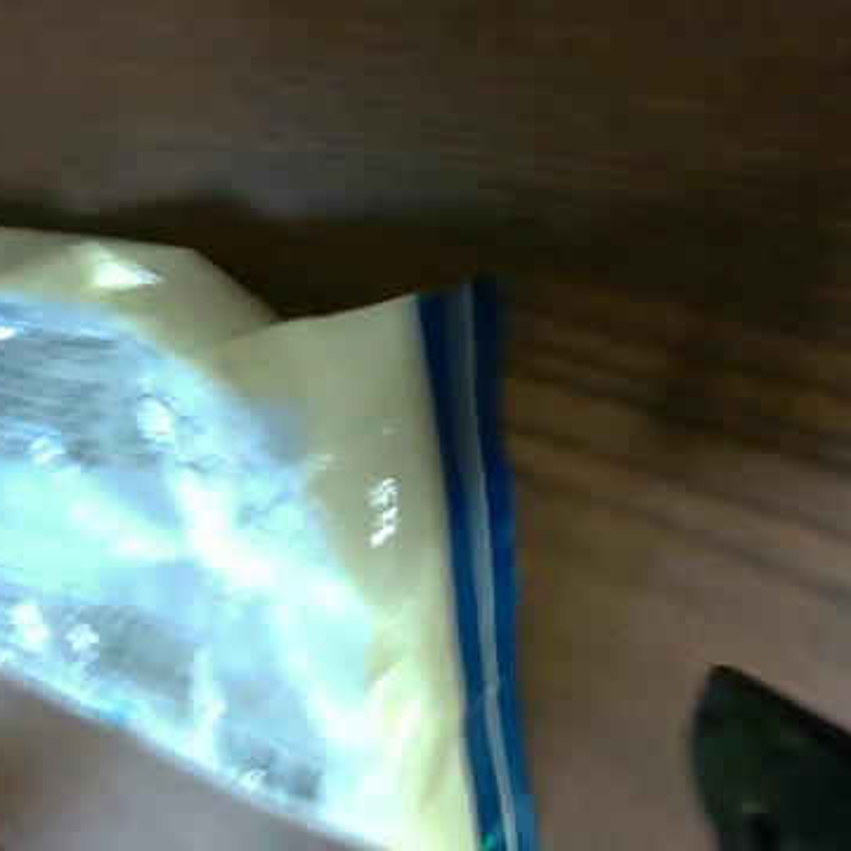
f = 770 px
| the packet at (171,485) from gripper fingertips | 2.8 inches. |
